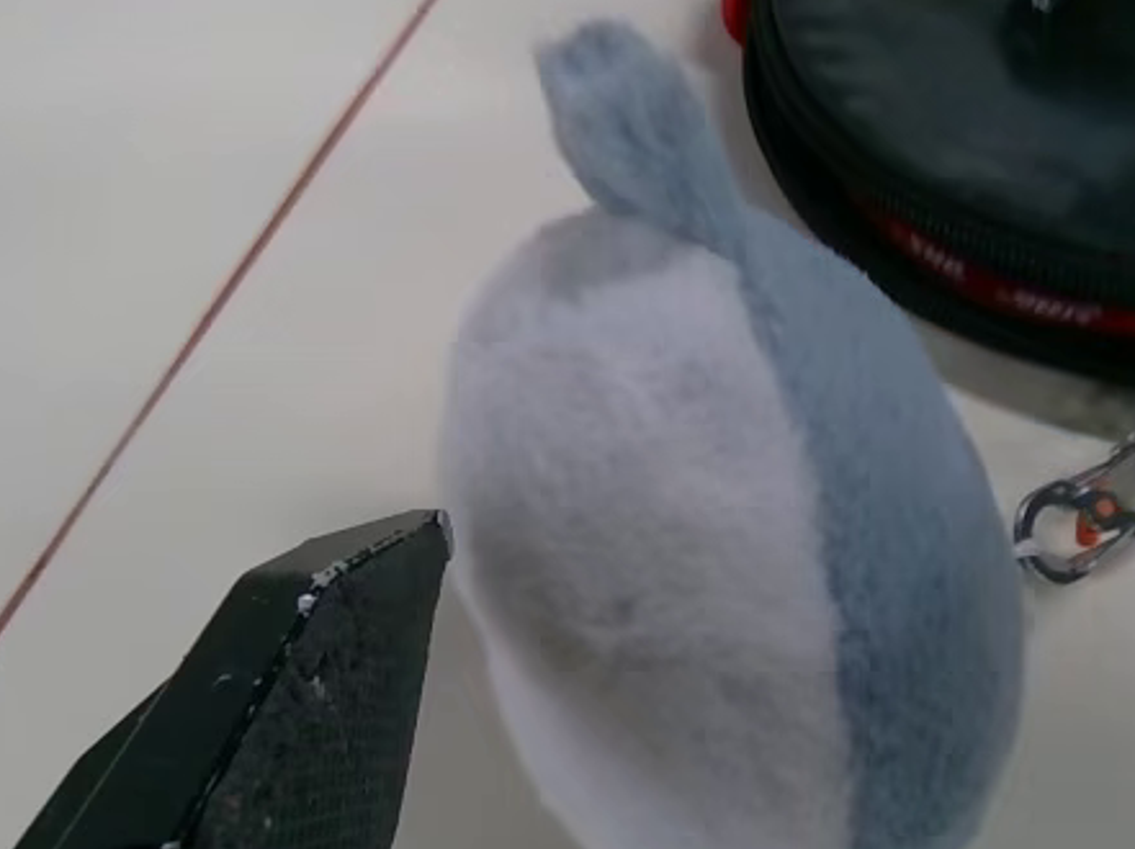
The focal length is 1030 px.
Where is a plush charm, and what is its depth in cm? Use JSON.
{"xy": [706, 618], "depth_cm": 9.2}
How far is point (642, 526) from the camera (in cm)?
9.3
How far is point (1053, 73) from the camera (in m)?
0.18
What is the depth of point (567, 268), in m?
0.10
